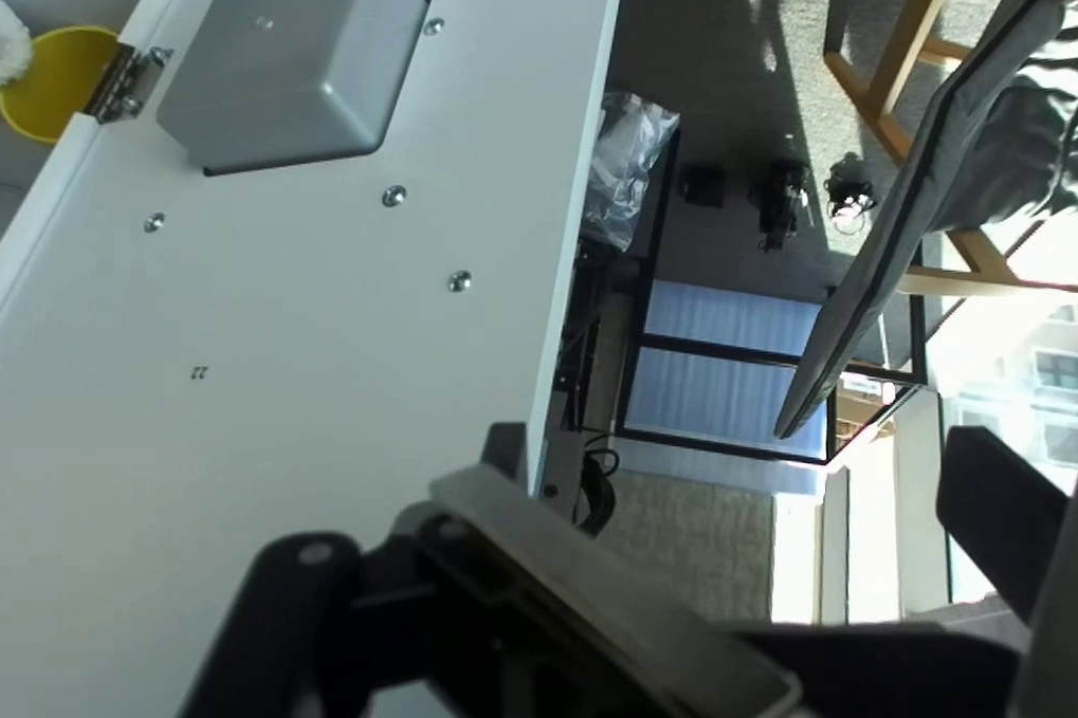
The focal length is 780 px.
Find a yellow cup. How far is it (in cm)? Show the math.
Position in the image: (43, 97)
Endpoints: (18, 131), (90, 27)
Size in pixels = √((90 - 18)² + (131 - 27)²) = 126 px
Actual size ≈ 7.1 cm
Depth = focal length × actual size / size in pixels = 780 × 7.1 / 126 = 44.0 cm
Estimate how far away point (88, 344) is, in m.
0.289
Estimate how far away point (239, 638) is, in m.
0.084
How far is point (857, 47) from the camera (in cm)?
179.9
